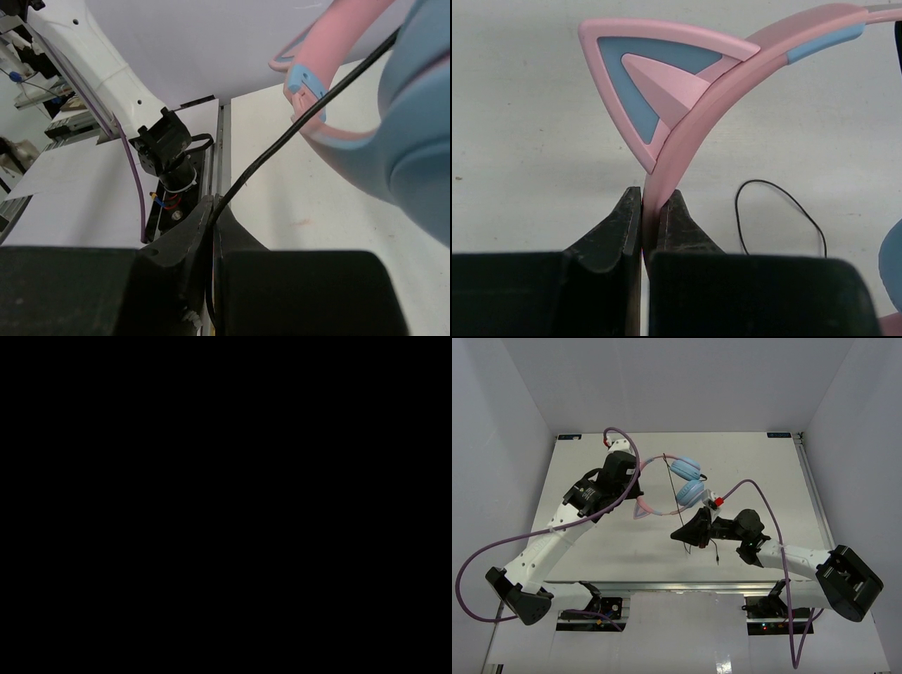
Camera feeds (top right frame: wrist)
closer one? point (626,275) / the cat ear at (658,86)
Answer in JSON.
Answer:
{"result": "point (626,275)"}
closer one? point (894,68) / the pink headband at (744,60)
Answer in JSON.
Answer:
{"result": "pink headband at (744,60)"}
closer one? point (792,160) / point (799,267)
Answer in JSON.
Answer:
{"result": "point (799,267)"}
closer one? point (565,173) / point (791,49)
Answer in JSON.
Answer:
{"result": "point (791,49)"}
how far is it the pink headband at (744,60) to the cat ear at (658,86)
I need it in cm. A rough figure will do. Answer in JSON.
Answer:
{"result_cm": 3}
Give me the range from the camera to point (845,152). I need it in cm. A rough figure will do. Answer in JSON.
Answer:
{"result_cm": 47}
